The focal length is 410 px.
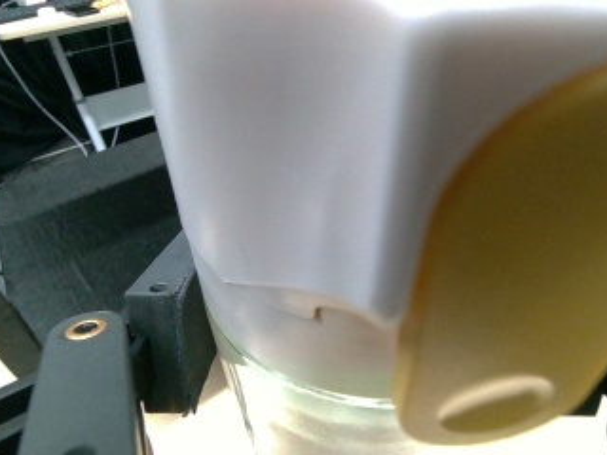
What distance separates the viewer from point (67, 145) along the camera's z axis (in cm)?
196.9

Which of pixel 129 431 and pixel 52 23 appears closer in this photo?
pixel 129 431

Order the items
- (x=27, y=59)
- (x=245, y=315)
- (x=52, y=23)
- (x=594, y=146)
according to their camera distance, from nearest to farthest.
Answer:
(x=594, y=146)
(x=245, y=315)
(x=52, y=23)
(x=27, y=59)

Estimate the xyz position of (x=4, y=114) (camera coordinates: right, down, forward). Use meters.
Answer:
(-1.238, -0.468, 1.742)

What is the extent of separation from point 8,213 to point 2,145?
1.901 m

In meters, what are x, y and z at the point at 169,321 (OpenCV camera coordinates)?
(-0.025, 0.017, 0.076)

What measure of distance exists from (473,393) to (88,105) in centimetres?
194.8

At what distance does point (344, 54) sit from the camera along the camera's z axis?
0.042 meters

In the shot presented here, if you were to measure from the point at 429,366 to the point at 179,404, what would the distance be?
4.8 cm

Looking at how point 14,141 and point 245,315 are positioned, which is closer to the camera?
point 245,315

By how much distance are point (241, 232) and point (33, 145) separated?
7.224 ft

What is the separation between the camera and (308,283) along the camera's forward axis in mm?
61

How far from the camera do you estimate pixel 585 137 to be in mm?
42

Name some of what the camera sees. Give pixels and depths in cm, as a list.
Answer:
- jar [296,190]: 5.3 cm

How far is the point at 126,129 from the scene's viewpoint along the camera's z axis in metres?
1.968

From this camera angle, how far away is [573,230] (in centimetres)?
4.9

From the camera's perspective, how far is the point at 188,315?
80 mm

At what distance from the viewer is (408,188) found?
4.6 centimetres
